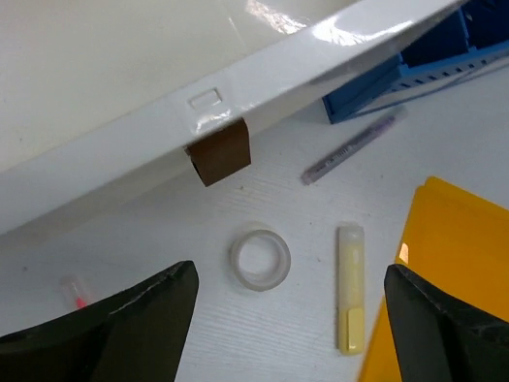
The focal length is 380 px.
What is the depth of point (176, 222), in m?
0.317
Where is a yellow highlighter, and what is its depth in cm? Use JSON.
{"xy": [352, 234], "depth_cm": 34.6}
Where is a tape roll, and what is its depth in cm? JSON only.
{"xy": [266, 280], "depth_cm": 33.0}
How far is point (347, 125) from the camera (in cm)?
35.3
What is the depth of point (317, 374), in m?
0.351
